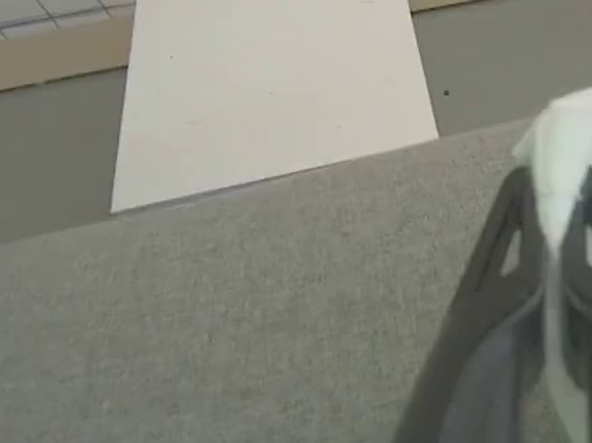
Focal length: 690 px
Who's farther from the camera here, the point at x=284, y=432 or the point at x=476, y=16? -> The point at x=476, y=16
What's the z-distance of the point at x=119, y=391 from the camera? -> About 0.196m
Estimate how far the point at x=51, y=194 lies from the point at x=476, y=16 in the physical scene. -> About 0.464m
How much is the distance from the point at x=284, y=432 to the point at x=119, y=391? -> About 0.045m
